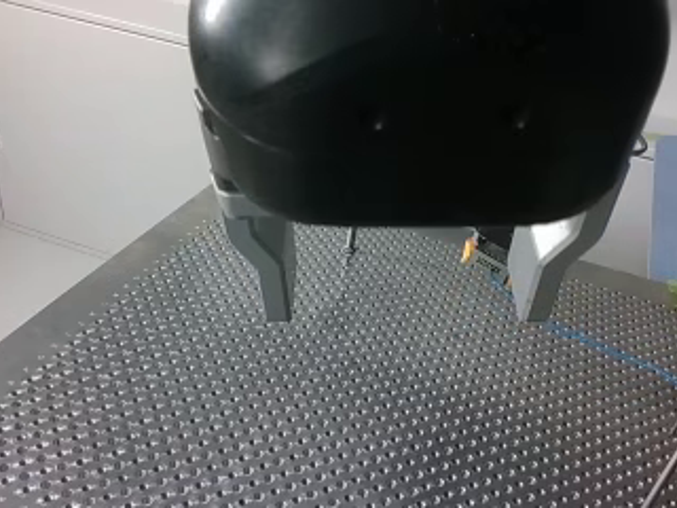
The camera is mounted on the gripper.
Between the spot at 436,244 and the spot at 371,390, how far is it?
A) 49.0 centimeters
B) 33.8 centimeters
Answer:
B) 33.8 centimeters
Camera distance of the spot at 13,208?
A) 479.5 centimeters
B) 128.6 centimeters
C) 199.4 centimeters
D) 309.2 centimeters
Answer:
C) 199.4 centimeters
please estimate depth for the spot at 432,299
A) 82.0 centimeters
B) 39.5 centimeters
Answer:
A) 82.0 centimeters
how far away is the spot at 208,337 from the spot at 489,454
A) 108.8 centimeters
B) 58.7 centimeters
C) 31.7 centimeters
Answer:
C) 31.7 centimeters
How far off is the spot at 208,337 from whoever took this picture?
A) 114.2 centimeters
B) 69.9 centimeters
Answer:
B) 69.9 centimeters
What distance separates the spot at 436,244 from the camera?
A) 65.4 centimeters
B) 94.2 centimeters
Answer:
B) 94.2 centimeters
